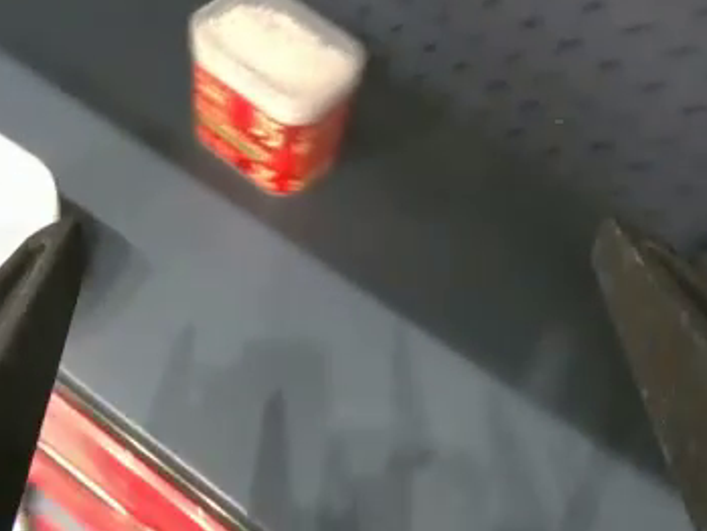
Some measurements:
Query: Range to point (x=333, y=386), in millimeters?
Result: Somewhere near 324 millimeters.
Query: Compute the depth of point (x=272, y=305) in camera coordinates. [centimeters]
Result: Roughly 34.0 centimeters.
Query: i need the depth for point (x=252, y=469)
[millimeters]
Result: 295 millimeters or so.
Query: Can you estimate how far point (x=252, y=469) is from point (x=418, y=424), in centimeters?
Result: It's about 8.2 centimeters.
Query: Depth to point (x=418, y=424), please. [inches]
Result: Somewhere near 12.7 inches.
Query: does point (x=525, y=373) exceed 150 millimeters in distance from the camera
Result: yes
